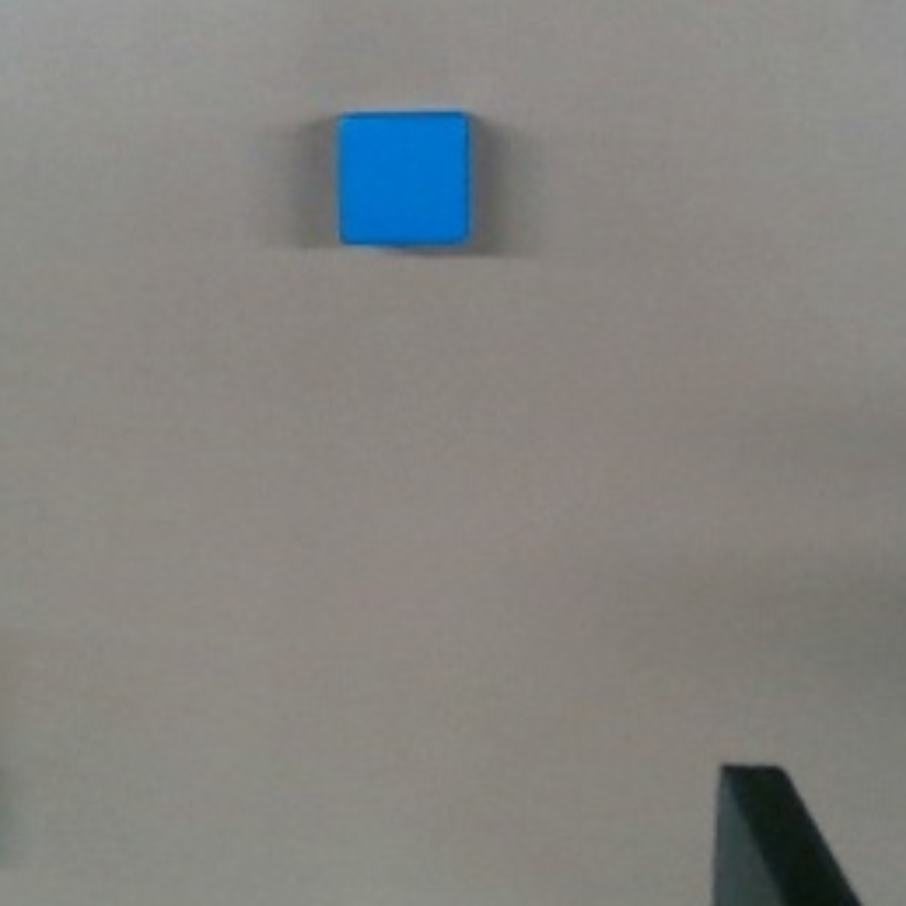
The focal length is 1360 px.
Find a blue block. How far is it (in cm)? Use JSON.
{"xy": [400, 162], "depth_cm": 51.6}
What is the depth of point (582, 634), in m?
0.597
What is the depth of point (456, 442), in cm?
58.3
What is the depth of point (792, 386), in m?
0.573
